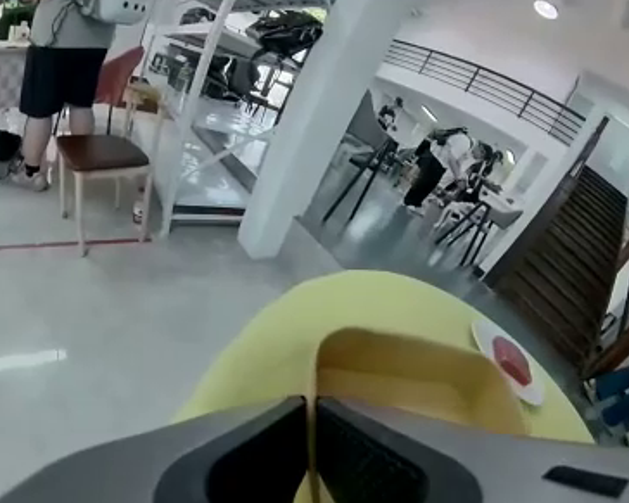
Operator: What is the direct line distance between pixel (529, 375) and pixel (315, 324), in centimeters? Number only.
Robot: 32.1
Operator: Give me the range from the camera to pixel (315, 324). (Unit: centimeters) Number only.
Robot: 21.7
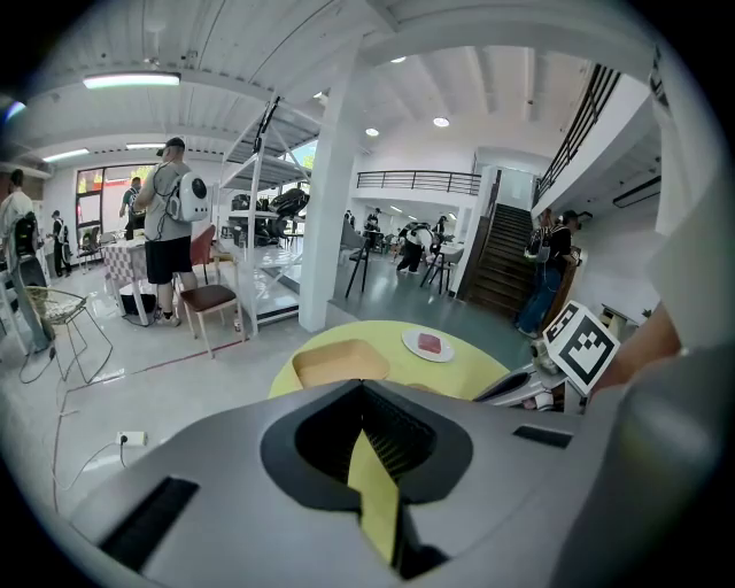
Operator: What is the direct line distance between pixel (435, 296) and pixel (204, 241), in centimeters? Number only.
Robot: 319.4
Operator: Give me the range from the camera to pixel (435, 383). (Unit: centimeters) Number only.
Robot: 32.8
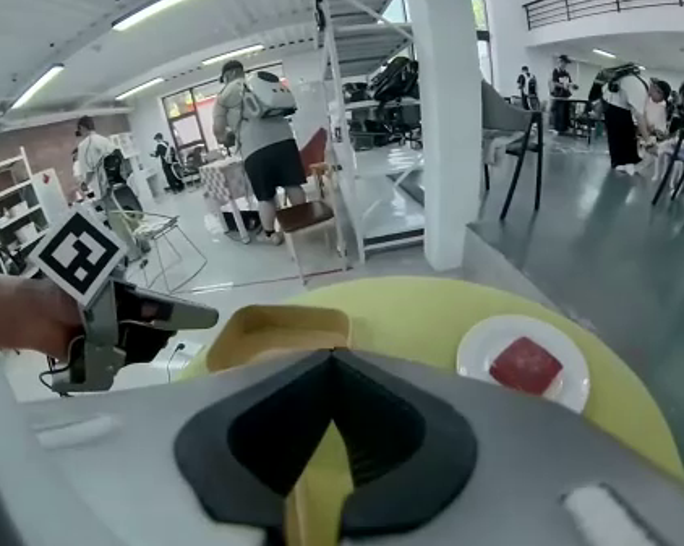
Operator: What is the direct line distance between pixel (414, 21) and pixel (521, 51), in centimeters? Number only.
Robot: 606.0
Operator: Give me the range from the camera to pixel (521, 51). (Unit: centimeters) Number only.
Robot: 347.0
